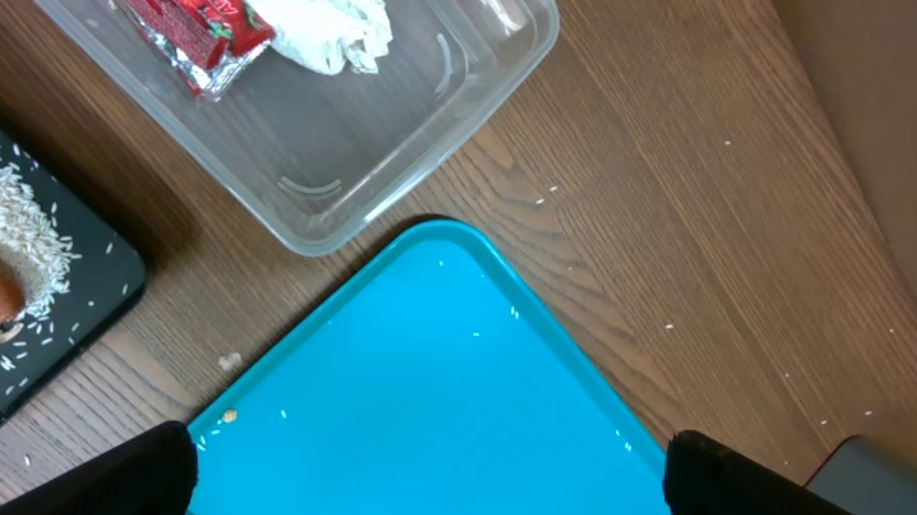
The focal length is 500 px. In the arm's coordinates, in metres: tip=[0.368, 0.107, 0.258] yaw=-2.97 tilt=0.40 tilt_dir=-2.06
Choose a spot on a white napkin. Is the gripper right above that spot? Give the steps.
White napkin: at (333, 31)
Where the gripper would land: (337, 272)
Error right in the image ≈ -0.002 m
Error up in the image ≈ 0.145 m
Image right, in the arm's axes = (cos(yaw), sin(yaw)) = (cos(-2.97), sin(-2.97)) = (-0.985, -0.171)
Image up, in the arm's axes = (-sin(yaw), cos(yaw)) = (0.171, -0.985)
Move = error right * image right + error up * image up = -0.002 * (-0.985, -0.171) + 0.145 * (0.171, -0.985) = (0.027, -0.142) m
Goal = tip + move = (0.368, 0.107) + (0.027, -0.142) = (0.395, -0.035) m
Distance to move = sqrt(0.027^2 + (-0.142)^2) = 0.145 m
Lined up (within 0.02 m)? 0.145 >= 0.02, so no
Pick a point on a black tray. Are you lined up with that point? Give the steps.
Black tray: at (107, 274)
Where the gripper would land: (337, 272)
Error right in the image ≈ -0.139 m
Error up in the image ≈ 0.005 m
Image right, in the arm's axes = (cos(yaw), sin(yaw)) = (cos(-2.97), sin(-2.97)) = (-0.985, -0.171)
Image up, in the arm's axes = (-sin(yaw), cos(yaw)) = (0.171, -0.985)
Move = error right * image right + error up * image up = -0.139 * (-0.985, -0.171) + 0.005 * (0.171, -0.985) = (0.138, 0.019) m
Goal = tip + move = (0.368, 0.107) + (0.138, 0.019) = (0.506, 0.126) m
Distance to move = sqrt(0.138^2 + 0.019^2) = 0.139 m
Lined up (within 0.02 m)? 0.139 >= 0.02, so no
